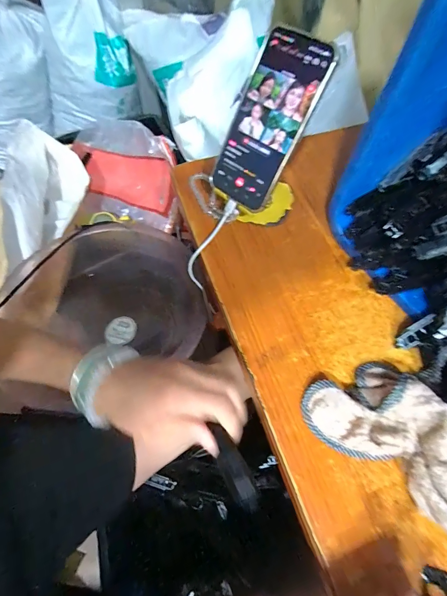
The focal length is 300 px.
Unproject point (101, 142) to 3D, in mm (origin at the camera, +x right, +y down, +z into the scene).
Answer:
(-341, -435, 854)

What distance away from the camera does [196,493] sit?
582 mm

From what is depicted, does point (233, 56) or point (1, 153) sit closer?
point (233, 56)

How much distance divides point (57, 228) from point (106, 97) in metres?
0.477

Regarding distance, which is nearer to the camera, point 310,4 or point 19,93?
point 19,93

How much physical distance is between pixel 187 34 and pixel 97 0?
24.4cm

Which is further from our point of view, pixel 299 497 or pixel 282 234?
pixel 282 234

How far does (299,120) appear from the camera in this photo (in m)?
0.316

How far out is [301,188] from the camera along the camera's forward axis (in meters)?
0.436

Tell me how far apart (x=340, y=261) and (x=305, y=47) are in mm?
227

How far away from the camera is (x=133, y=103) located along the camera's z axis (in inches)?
38.60

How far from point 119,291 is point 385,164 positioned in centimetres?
53.3

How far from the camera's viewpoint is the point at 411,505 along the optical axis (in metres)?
0.266

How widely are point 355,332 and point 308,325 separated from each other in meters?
0.052

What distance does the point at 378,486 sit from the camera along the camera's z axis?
0.271 metres

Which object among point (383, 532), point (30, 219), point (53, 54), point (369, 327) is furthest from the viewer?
point (53, 54)

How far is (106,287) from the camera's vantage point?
0.671 metres

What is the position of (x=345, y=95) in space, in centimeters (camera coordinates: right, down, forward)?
(27.5, -45.7, 68.9)

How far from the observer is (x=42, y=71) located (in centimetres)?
86.7

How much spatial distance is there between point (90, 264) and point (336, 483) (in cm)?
64.8

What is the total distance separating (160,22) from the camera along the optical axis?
83.2cm

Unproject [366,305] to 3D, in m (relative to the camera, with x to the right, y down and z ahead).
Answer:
(0.166, 0.009, 0.353)

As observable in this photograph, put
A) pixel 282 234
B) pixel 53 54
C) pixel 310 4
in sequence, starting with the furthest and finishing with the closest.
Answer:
pixel 310 4 > pixel 53 54 > pixel 282 234
